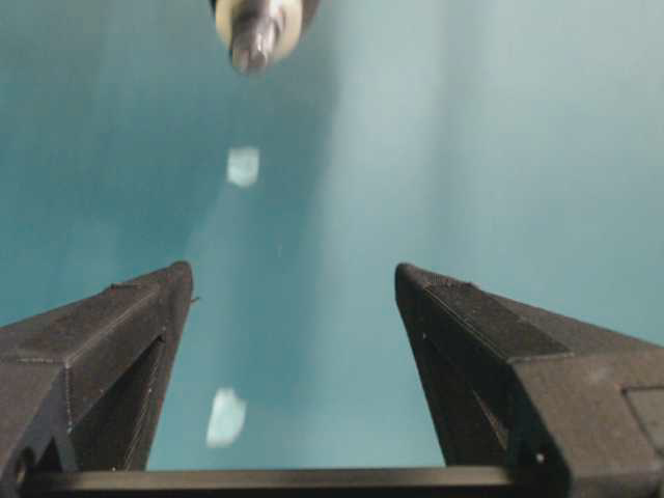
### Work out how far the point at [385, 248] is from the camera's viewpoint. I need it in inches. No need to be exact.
9

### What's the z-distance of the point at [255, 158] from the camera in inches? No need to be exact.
9

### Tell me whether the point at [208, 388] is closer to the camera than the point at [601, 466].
no

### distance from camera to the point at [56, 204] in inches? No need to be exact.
8

